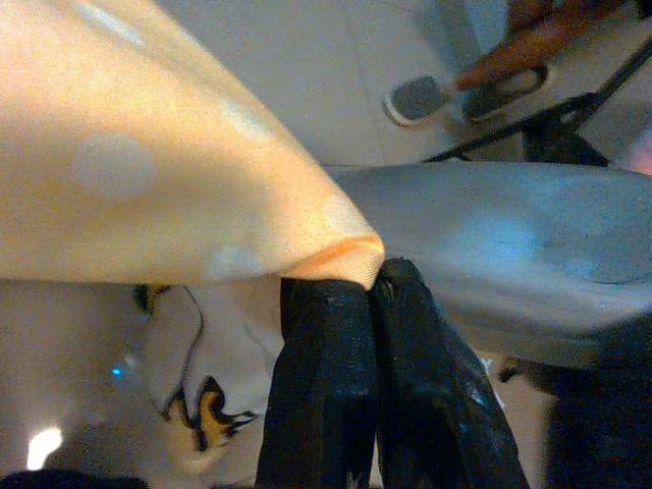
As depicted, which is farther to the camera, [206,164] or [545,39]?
[545,39]

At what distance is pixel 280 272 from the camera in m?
0.08

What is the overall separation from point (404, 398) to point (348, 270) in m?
0.03

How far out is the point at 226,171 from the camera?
0.07 metres

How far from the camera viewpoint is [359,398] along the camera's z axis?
59 millimetres

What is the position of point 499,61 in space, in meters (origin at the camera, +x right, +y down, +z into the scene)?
(0.412, -0.448, 1.008)

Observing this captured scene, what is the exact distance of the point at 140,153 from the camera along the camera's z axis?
6.3 centimetres

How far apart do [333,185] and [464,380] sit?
0.04 meters

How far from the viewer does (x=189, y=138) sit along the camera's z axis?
66mm

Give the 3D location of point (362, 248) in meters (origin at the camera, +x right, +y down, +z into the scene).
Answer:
(0.006, 0.001, 0.081)

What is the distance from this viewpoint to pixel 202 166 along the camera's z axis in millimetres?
67

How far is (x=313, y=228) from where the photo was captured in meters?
0.08

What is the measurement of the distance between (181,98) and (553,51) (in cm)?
111.6

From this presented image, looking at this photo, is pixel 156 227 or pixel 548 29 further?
pixel 548 29

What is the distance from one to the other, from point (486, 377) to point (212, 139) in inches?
2.27

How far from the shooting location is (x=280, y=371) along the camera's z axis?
6.4 centimetres

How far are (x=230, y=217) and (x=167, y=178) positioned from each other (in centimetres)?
1.2

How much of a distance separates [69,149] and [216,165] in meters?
0.02

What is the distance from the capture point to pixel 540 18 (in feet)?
3.01

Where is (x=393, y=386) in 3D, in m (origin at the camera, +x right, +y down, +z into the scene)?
(0.010, 0.021, 0.063)

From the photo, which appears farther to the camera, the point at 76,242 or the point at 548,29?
the point at 548,29
